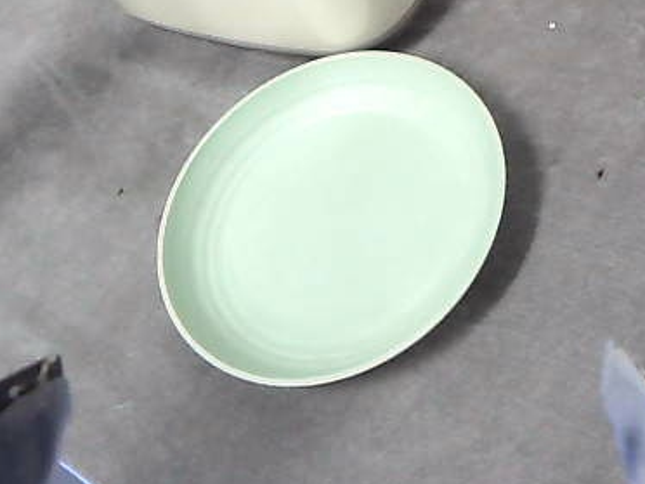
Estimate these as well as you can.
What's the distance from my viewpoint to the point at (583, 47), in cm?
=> ~41.6 cm
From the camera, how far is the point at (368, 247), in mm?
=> ~412 mm
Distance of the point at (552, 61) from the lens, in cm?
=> ~42.0 cm
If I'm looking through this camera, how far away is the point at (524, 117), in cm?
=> ~41.2 cm
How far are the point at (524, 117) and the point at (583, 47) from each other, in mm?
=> ~51 mm
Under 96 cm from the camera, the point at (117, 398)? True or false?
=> true
